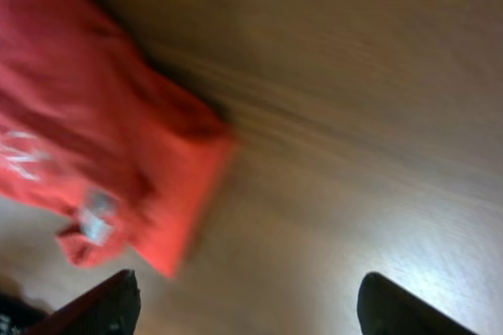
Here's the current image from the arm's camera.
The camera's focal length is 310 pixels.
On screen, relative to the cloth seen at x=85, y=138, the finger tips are lower.
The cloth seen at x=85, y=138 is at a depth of 216mm.
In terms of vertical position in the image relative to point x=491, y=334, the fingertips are further up.
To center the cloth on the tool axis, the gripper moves 114mm to the left and 3mm up.
